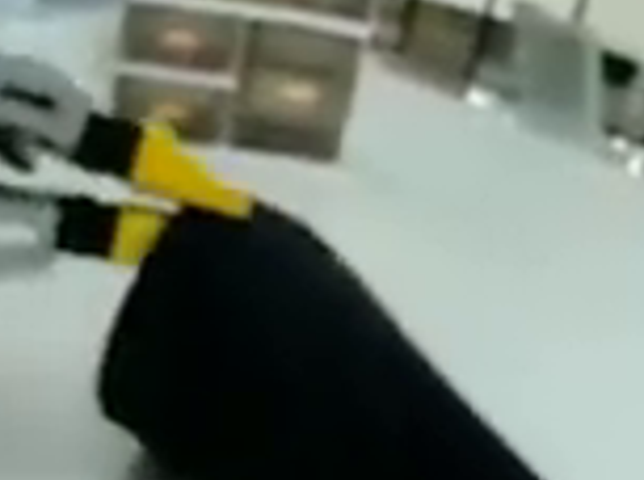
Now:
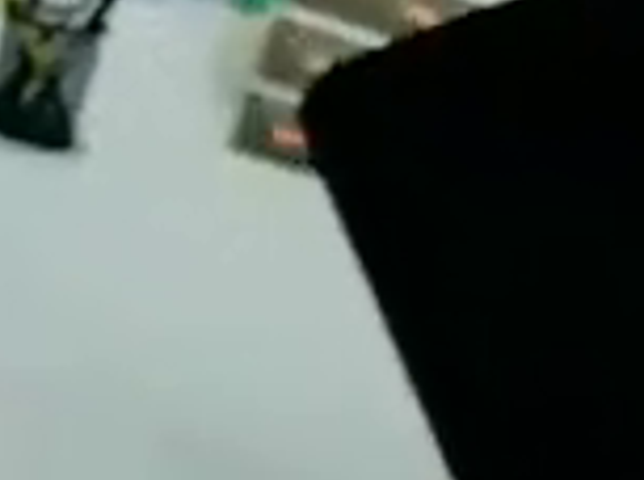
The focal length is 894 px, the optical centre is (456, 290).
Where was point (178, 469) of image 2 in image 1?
[31, 385]
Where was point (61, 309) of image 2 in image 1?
out of view
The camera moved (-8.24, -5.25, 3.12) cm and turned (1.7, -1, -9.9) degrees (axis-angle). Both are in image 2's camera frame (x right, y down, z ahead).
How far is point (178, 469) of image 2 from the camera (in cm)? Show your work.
Same point in image 1: (31, 385)
Lens distortion: too large to triangulate
Depth by eye: about 35.4 cm
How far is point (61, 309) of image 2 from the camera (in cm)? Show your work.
Same point in image 1: out of view, so can't triangulate
Depth by eye: about 42.5 cm
